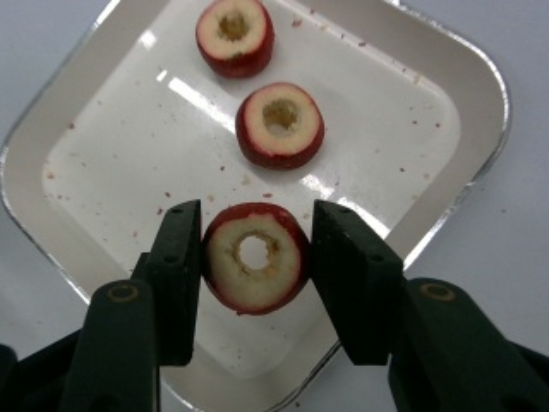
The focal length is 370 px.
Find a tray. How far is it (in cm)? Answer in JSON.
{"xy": [120, 150], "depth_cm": 16.1}
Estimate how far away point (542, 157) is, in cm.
12.6
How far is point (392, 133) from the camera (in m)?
0.136
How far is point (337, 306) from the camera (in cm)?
8.1
